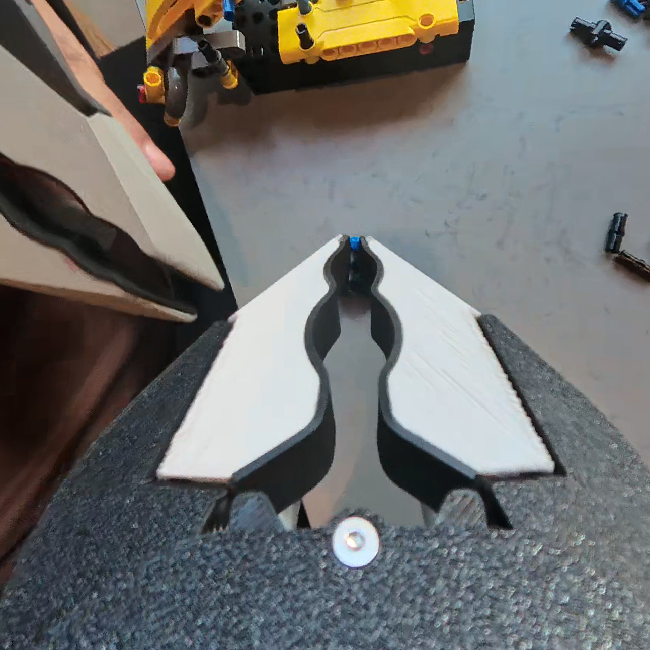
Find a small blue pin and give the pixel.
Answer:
[353,244]

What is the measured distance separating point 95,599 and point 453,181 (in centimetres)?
17.3

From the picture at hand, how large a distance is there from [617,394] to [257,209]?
0.172 meters

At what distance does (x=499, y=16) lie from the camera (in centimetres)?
16.8

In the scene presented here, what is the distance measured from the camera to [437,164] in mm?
172

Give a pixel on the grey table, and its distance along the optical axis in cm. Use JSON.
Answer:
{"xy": [477, 191], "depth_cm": 16.7}

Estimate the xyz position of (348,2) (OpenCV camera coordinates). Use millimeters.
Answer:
(10, -132, 151)

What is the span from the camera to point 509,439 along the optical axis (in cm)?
6.9

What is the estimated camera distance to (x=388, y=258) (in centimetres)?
11.8

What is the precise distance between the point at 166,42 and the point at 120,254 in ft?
0.333

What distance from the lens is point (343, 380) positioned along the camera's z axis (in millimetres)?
177

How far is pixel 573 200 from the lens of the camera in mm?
157

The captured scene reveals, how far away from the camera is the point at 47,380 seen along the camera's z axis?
221mm

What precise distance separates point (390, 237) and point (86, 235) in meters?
0.116

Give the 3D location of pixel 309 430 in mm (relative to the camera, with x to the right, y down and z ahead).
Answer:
(-2, 17, 73)

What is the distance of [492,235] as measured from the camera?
0.165m
